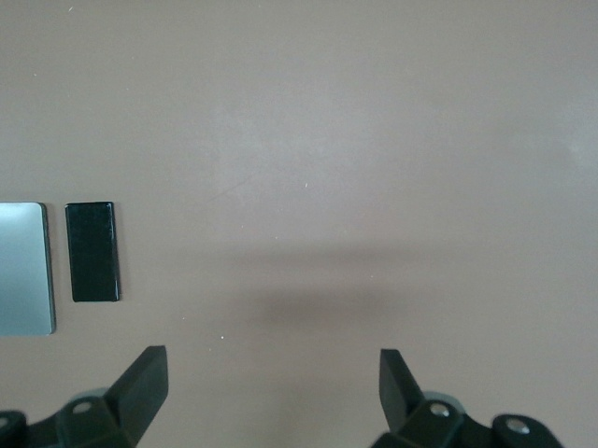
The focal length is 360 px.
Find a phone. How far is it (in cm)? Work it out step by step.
Position in the image: (90, 219)
Edges: (89, 203), (97, 300)
Size in the image = √((97 - 89)² + (300 - 203)²) = 97 px
Physical size ≈ 15.5 cm
Depth = focal length · physical size / size in the image = 360 · 15.5 / 97 = 57.5 cm
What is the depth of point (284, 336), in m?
0.577
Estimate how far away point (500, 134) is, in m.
0.547
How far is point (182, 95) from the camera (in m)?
0.543
